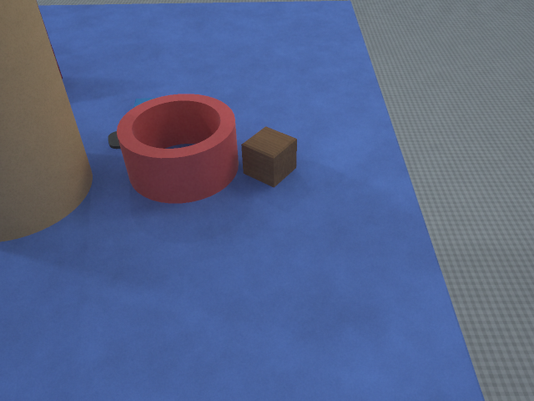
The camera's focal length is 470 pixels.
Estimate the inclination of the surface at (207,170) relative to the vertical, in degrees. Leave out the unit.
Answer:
0
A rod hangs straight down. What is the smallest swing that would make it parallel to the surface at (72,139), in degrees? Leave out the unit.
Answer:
1
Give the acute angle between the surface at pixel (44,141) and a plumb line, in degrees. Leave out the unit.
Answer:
1
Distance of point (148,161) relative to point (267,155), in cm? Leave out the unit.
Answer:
9.7
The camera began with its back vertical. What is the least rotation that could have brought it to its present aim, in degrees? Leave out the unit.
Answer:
42
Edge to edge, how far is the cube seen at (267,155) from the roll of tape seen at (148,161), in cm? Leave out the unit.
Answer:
0.7
